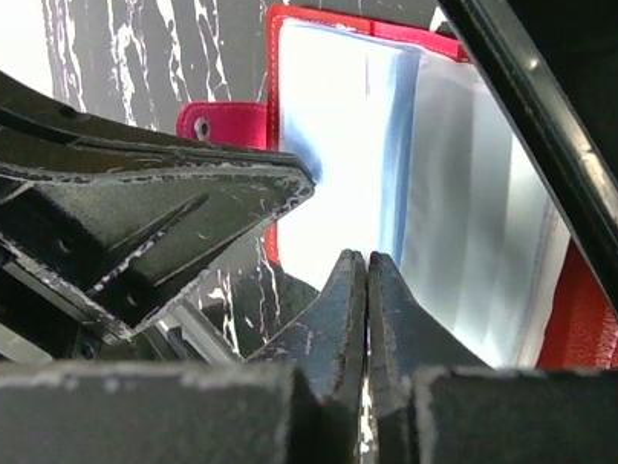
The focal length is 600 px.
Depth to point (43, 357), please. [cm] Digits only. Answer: 20.0
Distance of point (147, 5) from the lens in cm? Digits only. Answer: 34.4
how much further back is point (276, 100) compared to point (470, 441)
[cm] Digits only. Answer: 19.6
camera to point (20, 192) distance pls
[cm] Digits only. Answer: 18.4
